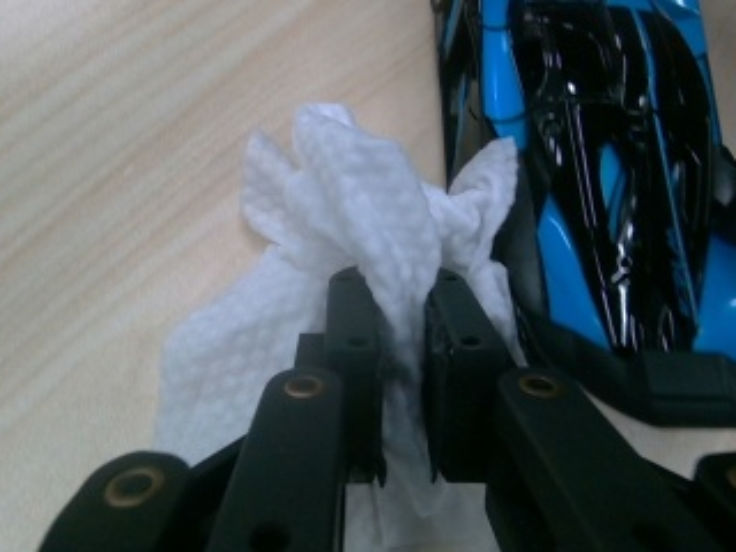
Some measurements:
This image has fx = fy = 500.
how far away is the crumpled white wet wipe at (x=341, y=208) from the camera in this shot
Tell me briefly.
About 3.6 inches.
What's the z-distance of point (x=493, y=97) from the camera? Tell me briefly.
About 4.4 inches.
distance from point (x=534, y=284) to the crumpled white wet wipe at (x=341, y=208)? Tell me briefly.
Just about 1.5 inches.
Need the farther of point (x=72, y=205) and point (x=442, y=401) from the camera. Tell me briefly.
point (x=72, y=205)
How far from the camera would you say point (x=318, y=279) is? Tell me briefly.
It's roughly 3.9 inches from the lens.
